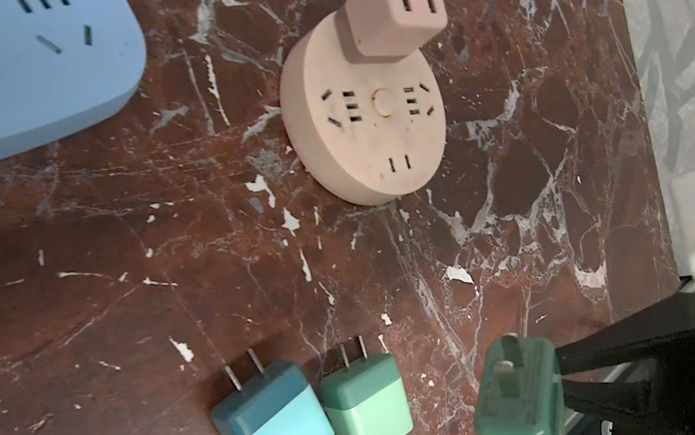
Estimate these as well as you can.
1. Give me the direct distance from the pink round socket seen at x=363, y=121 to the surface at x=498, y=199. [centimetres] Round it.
15 cm
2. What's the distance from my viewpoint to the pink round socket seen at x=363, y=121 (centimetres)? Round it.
28 cm
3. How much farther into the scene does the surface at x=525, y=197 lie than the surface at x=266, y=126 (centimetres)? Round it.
12 cm
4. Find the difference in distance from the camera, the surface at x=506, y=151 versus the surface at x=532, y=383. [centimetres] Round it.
25 cm
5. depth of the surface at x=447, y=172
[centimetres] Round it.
36 cm
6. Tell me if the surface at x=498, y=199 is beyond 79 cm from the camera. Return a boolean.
False
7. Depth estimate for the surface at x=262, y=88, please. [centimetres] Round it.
29 cm
